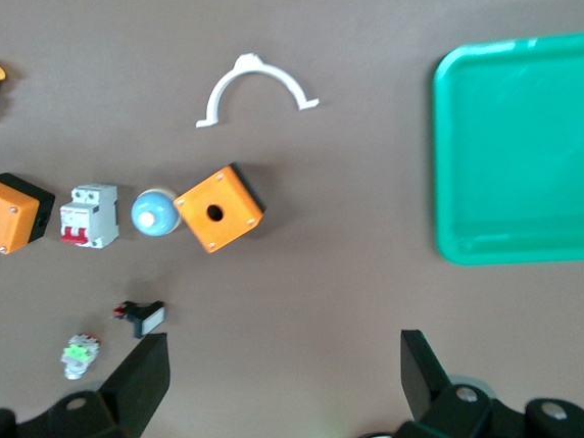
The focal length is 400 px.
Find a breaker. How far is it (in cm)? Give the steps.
Location: (89, 219)
Edges: (89, 185), (89, 246)
Span in pixels = 246 - 185 = 61 px
Physical span ~ 7.8 cm
Distance = focal length * physical span / span in pixels = 400 * 7.8 / 61 = 51.1 cm
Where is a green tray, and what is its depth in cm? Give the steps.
Location: (534, 113)
Edges: (533, 38), (537, 261)
Span in pixels = sqrt((537 - 533)**2 + (261 - 38)**2) = 223 px
Physical span ~ 26.3 cm
Distance = focal length * physical span / span in pixels = 400 * 26.3 / 223 = 47.2 cm
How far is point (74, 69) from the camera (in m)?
0.496
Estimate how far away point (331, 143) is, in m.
0.495
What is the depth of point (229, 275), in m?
0.554
